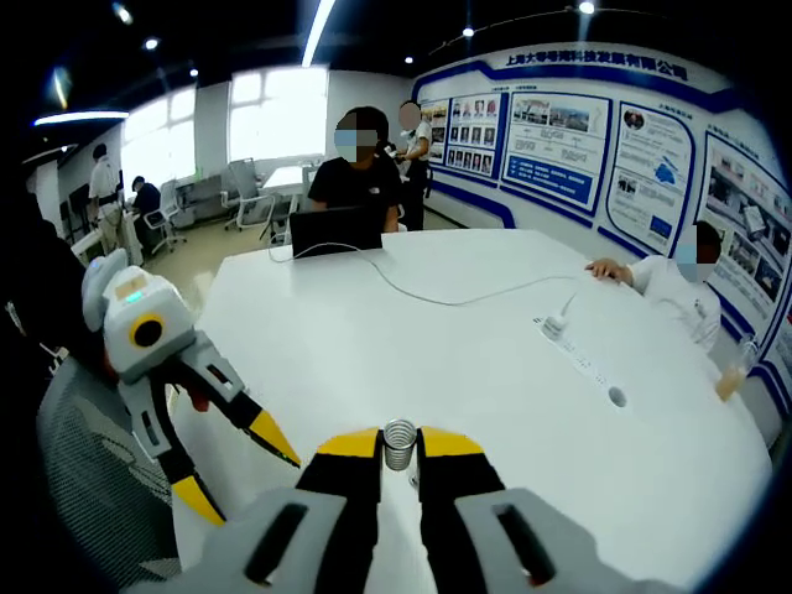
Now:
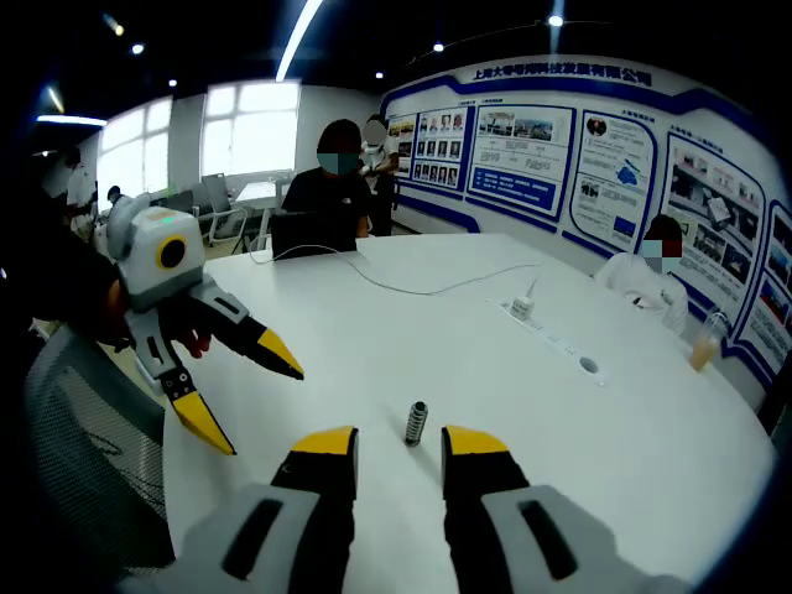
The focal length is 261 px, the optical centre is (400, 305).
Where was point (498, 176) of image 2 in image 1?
[533, 165]
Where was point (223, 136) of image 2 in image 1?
[250, 122]
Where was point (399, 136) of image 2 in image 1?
[431, 121]
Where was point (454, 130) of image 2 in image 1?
[488, 116]
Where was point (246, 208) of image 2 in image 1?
[274, 195]
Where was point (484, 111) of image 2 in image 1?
[518, 98]
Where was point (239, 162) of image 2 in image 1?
[268, 147]
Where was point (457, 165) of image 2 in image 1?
[491, 152]
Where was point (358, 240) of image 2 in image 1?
[384, 236]
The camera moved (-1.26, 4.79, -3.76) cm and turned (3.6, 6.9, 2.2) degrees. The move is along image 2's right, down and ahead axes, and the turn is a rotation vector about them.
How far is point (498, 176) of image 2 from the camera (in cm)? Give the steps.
In image 1: (533, 165)
Lens distortion: too large to triangulate
Estimated depth ≈ 229.9 cm
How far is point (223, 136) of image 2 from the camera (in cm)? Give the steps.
In image 1: (250, 122)
Lens distortion: too large to triangulate
Estimated depth ≈ 285.6 cm
